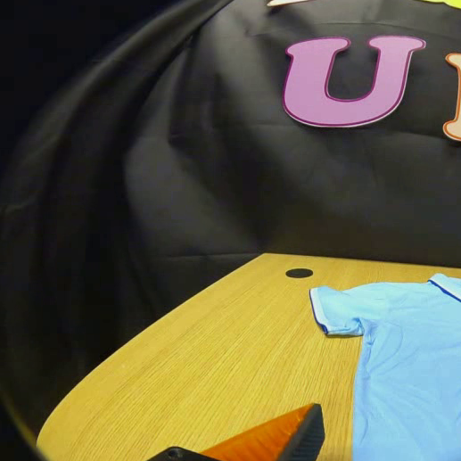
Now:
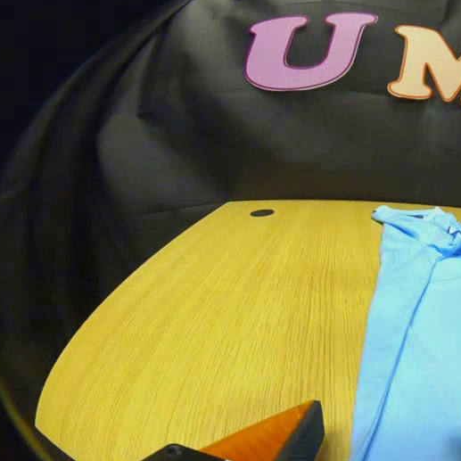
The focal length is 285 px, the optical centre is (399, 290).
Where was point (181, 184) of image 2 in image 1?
[214, 226]
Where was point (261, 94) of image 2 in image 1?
[302, 129]
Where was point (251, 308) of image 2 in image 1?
hidden
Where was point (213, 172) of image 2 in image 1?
[249, 217]
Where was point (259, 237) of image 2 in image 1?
[290, 307]
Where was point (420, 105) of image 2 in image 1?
out of view
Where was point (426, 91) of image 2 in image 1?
out of view
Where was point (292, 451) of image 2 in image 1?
on the gripper
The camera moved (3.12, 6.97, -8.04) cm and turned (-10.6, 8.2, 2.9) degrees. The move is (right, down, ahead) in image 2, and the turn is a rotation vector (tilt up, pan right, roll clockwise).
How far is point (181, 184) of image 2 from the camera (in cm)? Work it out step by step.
In image 1: (214, 226)
Lens distortion: too large to triangulate
Depth ≈ 52.0 cm
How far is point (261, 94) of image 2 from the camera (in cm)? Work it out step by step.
In image 1: (302, 129)
Lens distortion: too large to triangulate
Depth ≈ 46.2 cm
